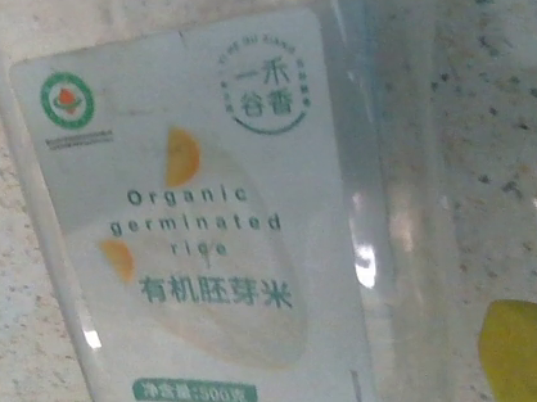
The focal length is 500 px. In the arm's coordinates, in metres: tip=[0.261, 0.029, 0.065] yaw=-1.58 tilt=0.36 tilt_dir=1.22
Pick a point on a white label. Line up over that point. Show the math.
White label: at (186, 144)
Spot straight below the gripper: (238, 308)
Error right in the picture ≈ -0.009 m
Error up in the picture ≈ 0.034 m
Picture right, in the arm's axes = (cos(yaw), sin(yaw)) = (cos(-1.58), sin(-1.58)) = (-0.009, -1.000)
Picture up, in the arm's axes = (-sin(yaw), cos(yaw)) = (1.000, -0.009)
Move = error right * picture right + error up * picture up = -0.009 * (-0.009, -1.000) + 0.034 * (1.000, -0.009) = (0.034, 0.009) m
New position = tip + move = (0.261, 0.029) + (0.034, 0.009) = (0.295, 0.038) m
Distance to move = sqrt(0.034^2 + 0.009^2) = 0.035 m
Lined up before the move (within 0.02 m)? 0.035 >= 0.02, so no
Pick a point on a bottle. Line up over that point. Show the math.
Bottle: at (201, 7)
Spot straight below the gripper: (238, 308)
Error right in the picture ≈ -0.007 m
Error up in the picture ≈ 0.057 m
Picture right, in the arm's axes = (cos(yaw), sin(yaw)) = (cos(-1.58), sin(-1.58)) = (-0.009, -1.000)
Picture up, in the arm's axes = (-sin(yaw), cos(yaw)) = (1.000, -0.009)
Move = error right * picture right + error up * picture up = -0.007 * (-0.009, -1.000) + 0.057 * (1.000, -0.009) = (0.057, 0.006) m
New position = tip + move = (0.261, 0.029) + (0.057, 0.006) = (0.318, 0.035) m
Distance to move = sqrt(0.057^2 + 0.006^2) = 0.057 m
Lined up before the move (within 0.02 m)? 0.057 >= 0.02, so no
